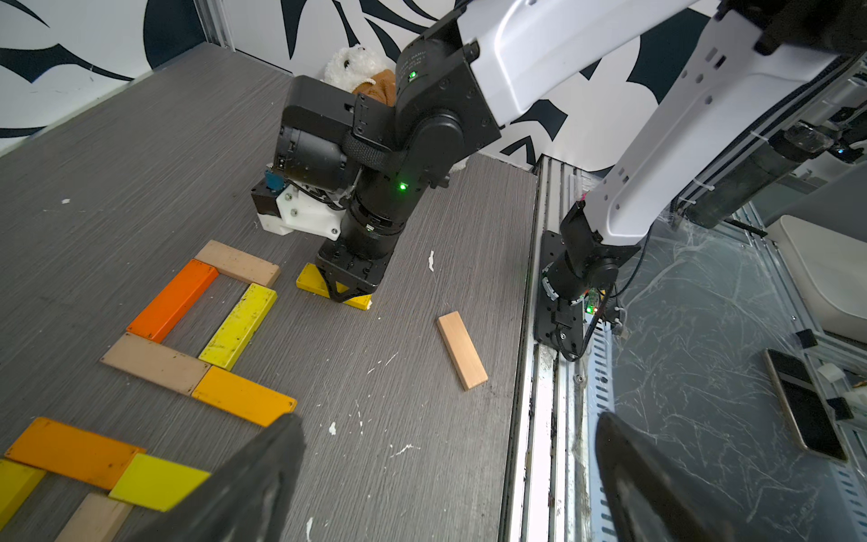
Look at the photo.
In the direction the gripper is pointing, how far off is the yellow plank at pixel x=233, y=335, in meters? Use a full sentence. The yellow plank at pixel x=233, y=335 lies ahead of the gripper tips, along the gripper axis, by 0.196m.
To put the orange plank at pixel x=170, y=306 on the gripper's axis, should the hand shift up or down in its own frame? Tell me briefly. Move the gripper down.
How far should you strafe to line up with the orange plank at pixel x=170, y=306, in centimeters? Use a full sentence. The sideways correction needed to align the end effector with the orange plank at pixel x=170, y=306 is 29.5cm left.
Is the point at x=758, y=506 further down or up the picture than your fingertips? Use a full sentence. The point at x=758, y=506 is further down in the picture.
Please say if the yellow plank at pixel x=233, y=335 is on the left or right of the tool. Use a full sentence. To line up with the yellow plank at pixel x=233, y=335, the gripper must shift left.
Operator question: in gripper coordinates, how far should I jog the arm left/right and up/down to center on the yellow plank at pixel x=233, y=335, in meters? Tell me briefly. The gripper should go 0.226m left and 0.128m down.
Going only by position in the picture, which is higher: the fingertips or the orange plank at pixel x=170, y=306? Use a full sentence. In the picture, the orange plank at pixel x=170, y=306 appears higher than the fingertips.
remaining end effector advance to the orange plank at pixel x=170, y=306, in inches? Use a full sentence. The along-axis distance from the fingertips to the orange plank at pixel x=170, y=306 works out to 8.3in.
